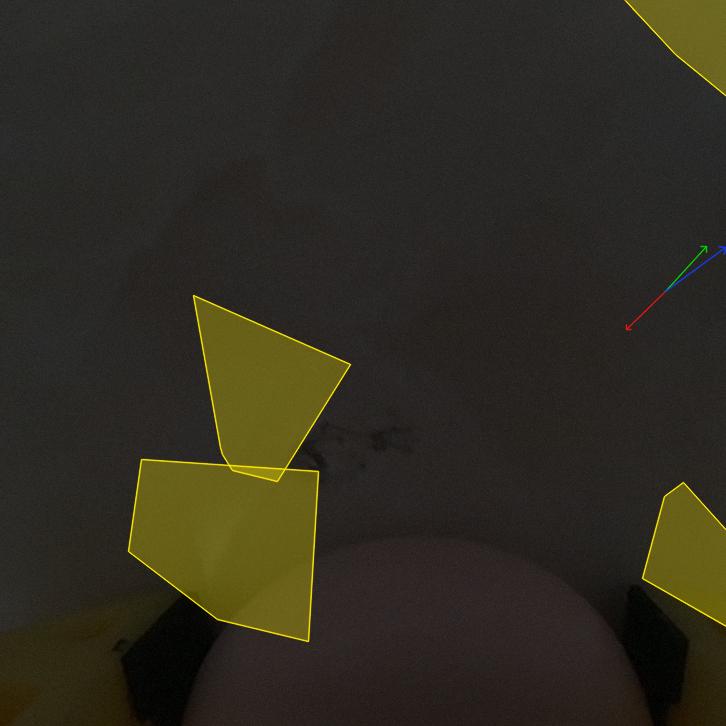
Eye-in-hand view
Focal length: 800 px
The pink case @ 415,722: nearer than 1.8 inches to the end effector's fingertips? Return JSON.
{"value": true}
